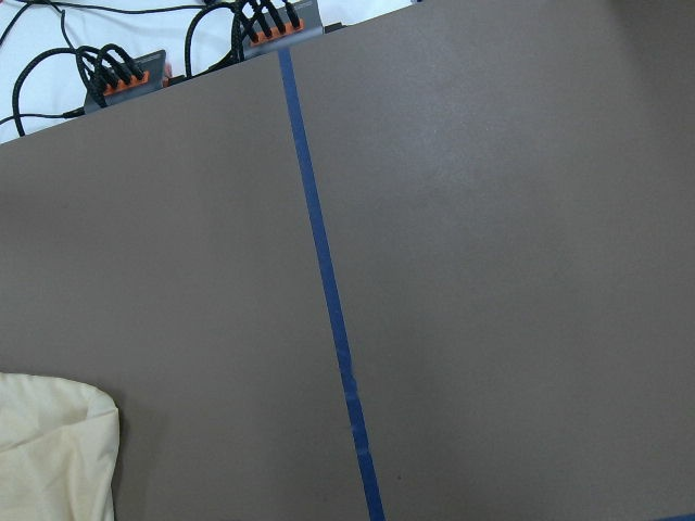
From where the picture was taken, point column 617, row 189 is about 0.344 m away.
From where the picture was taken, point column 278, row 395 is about 0.366 m away.
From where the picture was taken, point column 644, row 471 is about 0.312 m away.
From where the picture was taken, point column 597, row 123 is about 0.355 m away.
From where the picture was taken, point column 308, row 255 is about 0.380 m away.
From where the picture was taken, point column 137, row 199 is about 0.419 m away.
